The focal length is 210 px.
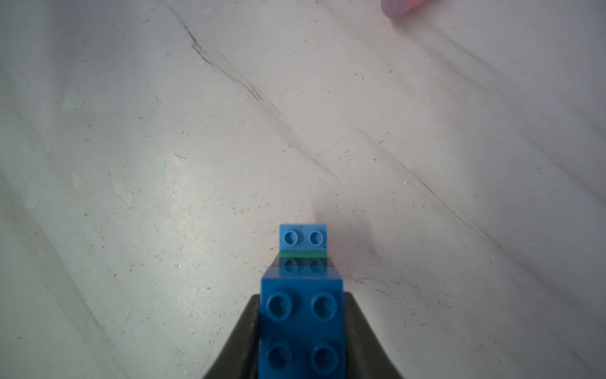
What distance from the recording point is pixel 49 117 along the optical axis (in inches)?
8.44

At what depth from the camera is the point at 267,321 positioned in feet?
0.232

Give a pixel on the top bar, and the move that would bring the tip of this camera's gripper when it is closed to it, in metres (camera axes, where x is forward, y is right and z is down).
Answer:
(303, 331), offset (-0.026, 0.001, -0.006)

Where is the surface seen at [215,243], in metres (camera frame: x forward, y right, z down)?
(0.197, -0.077, 0.050)

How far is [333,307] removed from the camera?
0.231ft

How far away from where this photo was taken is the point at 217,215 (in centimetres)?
19.9

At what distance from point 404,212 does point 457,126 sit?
9.2cm

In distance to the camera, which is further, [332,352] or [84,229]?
[84,229]

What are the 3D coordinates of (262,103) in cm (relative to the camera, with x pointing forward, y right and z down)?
(20.9, -3.6, -7.5)

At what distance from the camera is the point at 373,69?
20.9cm

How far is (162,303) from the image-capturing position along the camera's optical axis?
0.193 metres

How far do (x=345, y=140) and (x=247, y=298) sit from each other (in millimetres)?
162

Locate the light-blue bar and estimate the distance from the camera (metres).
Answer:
(303, 238), 0.119 metres

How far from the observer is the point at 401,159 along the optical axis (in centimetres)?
19.9

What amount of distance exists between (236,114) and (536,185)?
0.285 m

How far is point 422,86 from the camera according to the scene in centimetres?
20.6

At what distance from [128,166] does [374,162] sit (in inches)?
9.32

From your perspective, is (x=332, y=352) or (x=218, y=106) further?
(x=218, y=106)

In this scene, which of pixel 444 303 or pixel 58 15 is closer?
pixel 444 303
